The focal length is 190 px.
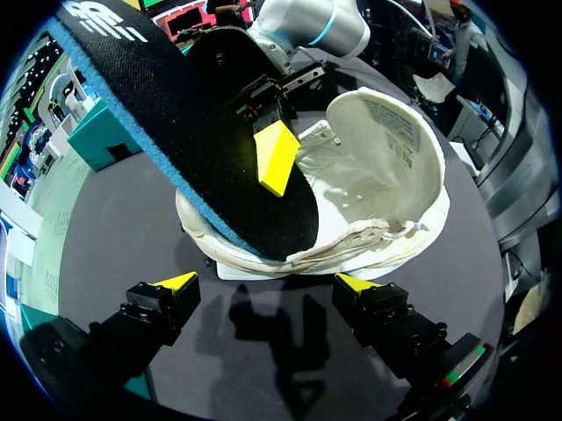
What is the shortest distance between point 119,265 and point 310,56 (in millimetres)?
823

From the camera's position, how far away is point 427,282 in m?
0.155

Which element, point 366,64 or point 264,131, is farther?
point 366,64

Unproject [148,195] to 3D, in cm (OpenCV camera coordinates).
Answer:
(-20.9, -2.5, 25.7)

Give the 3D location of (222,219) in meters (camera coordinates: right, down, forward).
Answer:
(-0.019, 0.004, 0.067)

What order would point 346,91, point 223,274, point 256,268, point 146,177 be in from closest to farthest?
1. point 256,268
2. point 223,274
3. point 146,177
4. point 346,91

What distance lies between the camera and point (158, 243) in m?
0.215

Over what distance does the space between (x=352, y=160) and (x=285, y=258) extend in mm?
94

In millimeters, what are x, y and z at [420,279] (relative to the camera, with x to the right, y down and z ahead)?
(173, 83, 160)

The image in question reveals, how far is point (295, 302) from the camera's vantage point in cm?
17.1

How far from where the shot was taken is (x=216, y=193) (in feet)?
0.220

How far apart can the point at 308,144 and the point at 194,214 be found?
3.81 inches

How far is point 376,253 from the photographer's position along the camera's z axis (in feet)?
0.444

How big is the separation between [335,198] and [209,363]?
0.223 meters

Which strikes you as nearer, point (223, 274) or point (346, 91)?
point (223, 274)

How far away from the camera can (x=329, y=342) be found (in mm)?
146

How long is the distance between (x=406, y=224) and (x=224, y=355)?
0.206 metres

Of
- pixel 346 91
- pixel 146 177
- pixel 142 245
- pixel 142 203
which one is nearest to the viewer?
pixel 142 245

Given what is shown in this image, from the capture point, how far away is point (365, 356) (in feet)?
0.432

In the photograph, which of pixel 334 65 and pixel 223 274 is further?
pixel 334 65

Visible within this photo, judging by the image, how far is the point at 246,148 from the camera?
93 millimetres

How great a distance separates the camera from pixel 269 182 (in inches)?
3.82

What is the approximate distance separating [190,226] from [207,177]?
5.7 centimetres
